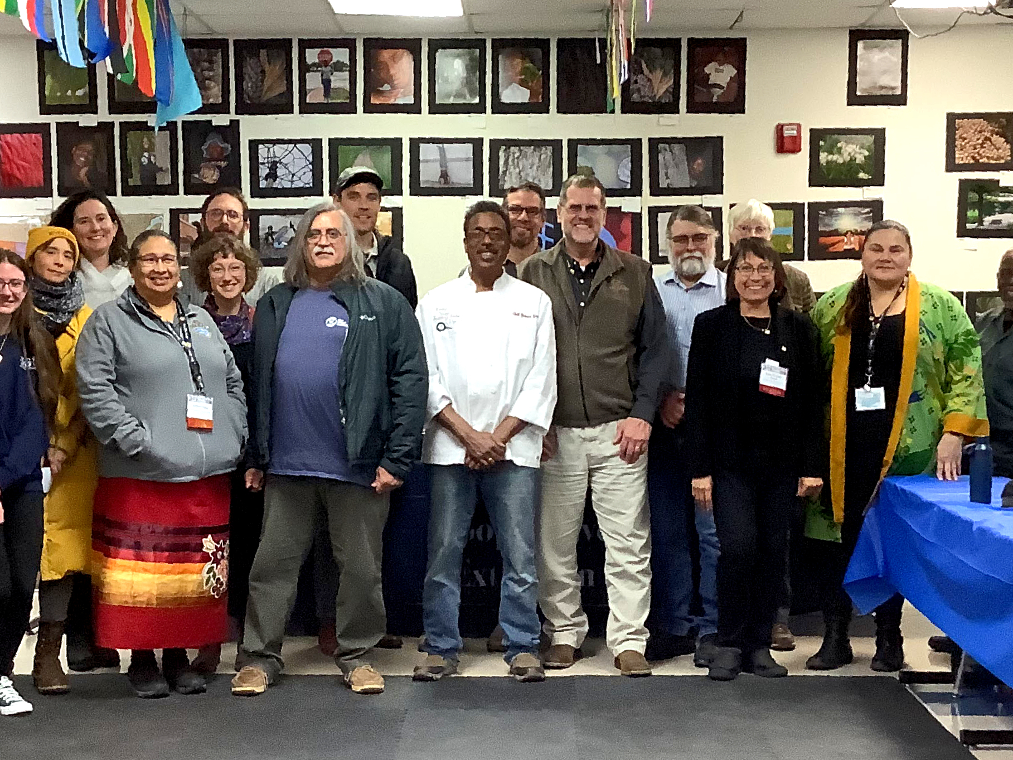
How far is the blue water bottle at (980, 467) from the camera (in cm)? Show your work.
Edges: (980, 438), (980, 503)
Physical size ≈ 18.4 cm
Apparent size = 503 - 438 = 65 px
Focal length ≈ 1200 px
Depth = focal length · physical size / apparent size = 1200 · 18.4 / 65 = 339.7 cm
